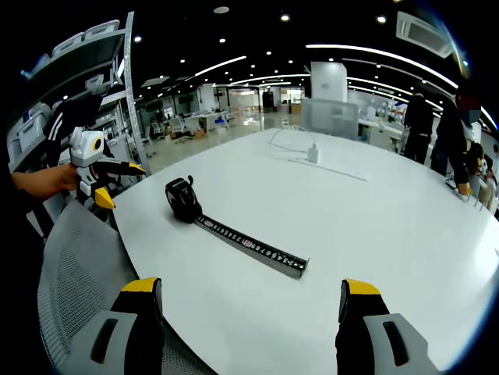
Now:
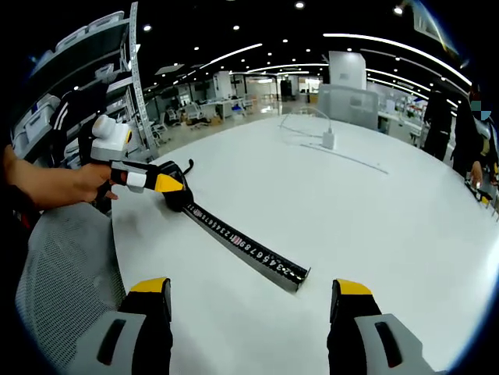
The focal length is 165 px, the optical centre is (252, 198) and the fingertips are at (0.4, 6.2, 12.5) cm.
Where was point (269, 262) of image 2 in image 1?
[276, 257]
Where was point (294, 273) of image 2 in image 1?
[297, 263]
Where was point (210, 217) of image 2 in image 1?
[221, 226]
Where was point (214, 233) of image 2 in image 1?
[227, 239]
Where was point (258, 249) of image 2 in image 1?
[267, 249]
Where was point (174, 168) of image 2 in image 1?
[185, 184]
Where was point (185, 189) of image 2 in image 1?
[195, 203]
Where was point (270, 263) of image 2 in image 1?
[277, 258]
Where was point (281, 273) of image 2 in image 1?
[287, 265]
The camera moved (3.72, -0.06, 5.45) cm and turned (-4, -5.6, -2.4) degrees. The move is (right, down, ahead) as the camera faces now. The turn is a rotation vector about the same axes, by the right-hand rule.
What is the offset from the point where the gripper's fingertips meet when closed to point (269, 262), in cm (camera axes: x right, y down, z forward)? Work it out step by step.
Same point in image 1: (276, 257)
Lens distortion: small
With the camera's turn undone = (276, 257) rotated by (4, 5.6, 2.4) degrees = (290, 247)
Shift in x = 290 − 269 = 21 px
Pixels from centre = 290 − 252 = 38 px
Depth = (focal length × move right − pixels from centre × move ahead) / shift = (165 × 3.72 − 38 × 5.45) / 21 = (613.8 − 207.1) / 21 = 406.7 / 21 = 19.4 cm
Right of the camera ≈ 2.1 cm
Down from the camera ≈ 7.9 cm
Offset = (right, down, depth) − fingertips = (2.1, 7.9, 19.4) − (0.4, 6.2, 12.5) = (1.7, 1.7, 6.9) cm
Between the fingers? no
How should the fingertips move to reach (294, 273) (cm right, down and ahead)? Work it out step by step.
Same point in image 1: (297, 263)
Lens distortion: small
With the camera's turn undone = (297, 263) rotated by (4, 5.6, 2.4) degrees = (311, 254)
Shift in y = 254 − 273 = -19 px
Pixels from centre = 254 − 198 = 56 px
Depth = (focal length × move down − pixels from centre × move ahead) / shift = (165 × (-0.06) − 56 × 5.45) / (-19) = (-9.9 − 305.2) / (-19) = -315.1 / (-19) = 16.6 cm
Right of the camera ≈ 4.7 cm
Down from the camera ≈ 8.3 cm
Offset = (right, down, depth) − fingertips = (4.7, 8.3, 16.6) − (0.4, 6.2, 12.5) = (4.3, 2.1, 4.1) cm
Between the fingers? no
